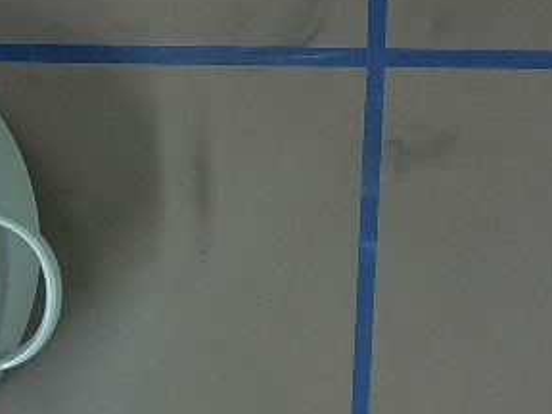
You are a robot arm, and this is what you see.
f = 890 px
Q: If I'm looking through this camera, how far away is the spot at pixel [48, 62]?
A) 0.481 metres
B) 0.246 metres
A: A
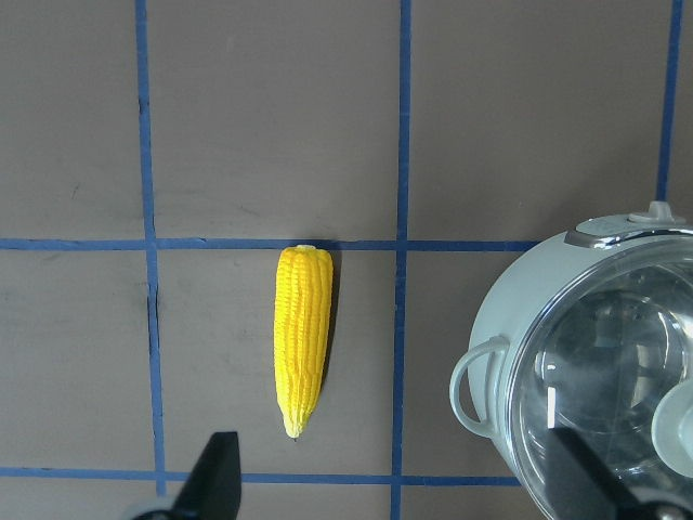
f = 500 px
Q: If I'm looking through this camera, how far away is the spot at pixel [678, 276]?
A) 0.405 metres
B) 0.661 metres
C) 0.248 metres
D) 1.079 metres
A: A
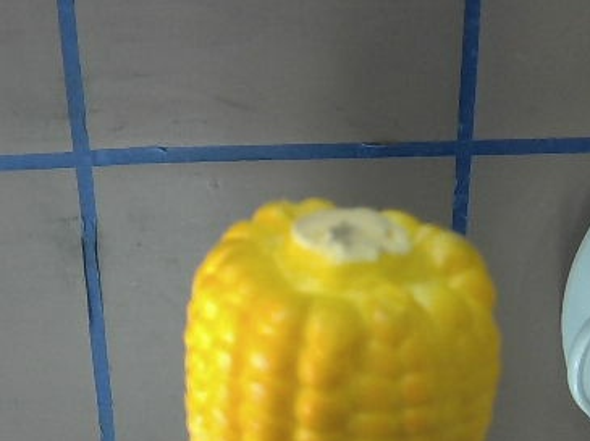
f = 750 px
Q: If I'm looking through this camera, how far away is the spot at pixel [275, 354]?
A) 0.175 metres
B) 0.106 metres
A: B
